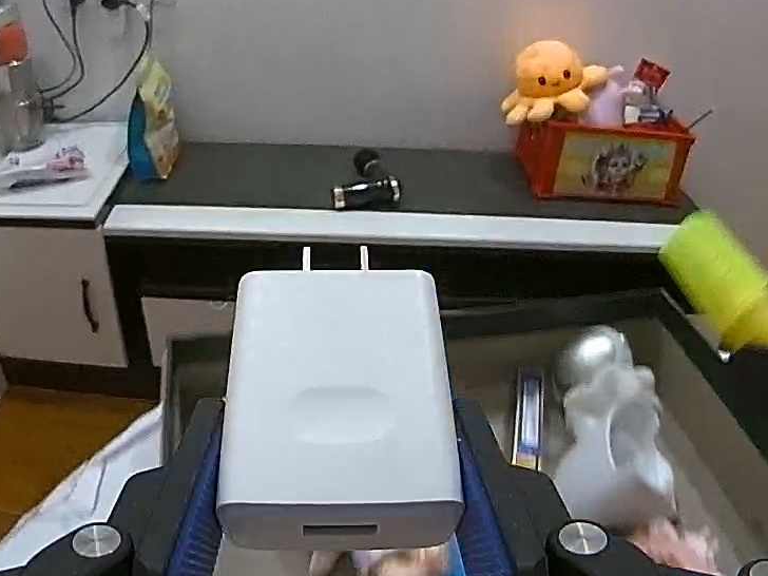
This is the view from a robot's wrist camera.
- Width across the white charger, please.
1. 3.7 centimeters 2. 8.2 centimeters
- 1
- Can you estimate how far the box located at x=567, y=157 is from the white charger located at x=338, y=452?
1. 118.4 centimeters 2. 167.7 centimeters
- 1
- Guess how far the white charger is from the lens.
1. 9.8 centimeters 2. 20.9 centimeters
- 1
